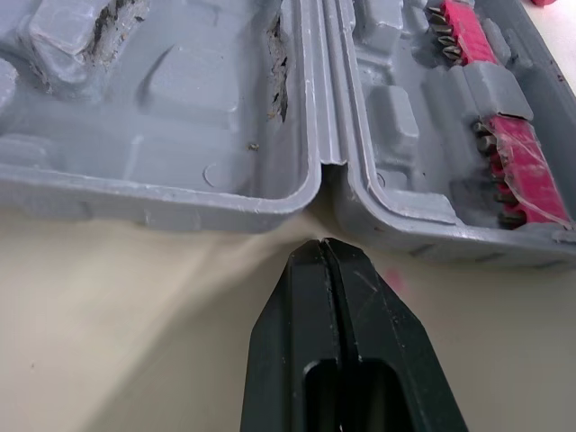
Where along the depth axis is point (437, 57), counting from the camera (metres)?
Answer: 0.16 m
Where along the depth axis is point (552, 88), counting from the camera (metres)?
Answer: 0.15 m
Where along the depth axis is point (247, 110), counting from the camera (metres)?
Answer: 0.11 m
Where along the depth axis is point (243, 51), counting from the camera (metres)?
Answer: 0.12 m
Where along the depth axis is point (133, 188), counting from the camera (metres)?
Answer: 0.07 m
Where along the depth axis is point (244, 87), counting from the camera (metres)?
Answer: 0.11 m
